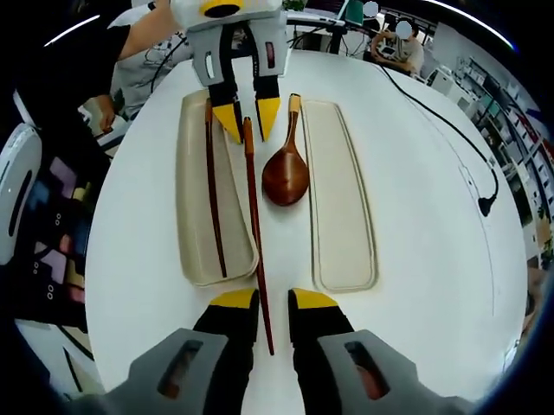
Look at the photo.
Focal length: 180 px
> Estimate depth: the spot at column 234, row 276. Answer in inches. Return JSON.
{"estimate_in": 4.9}
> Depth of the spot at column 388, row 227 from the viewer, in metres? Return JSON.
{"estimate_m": 0.145}
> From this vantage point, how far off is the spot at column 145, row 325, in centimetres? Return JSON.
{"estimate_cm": 9.8}
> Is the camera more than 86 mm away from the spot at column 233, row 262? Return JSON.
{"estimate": true}
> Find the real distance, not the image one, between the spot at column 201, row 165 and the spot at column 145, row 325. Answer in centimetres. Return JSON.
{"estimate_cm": 15.9}
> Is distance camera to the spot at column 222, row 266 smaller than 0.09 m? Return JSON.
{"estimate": false}
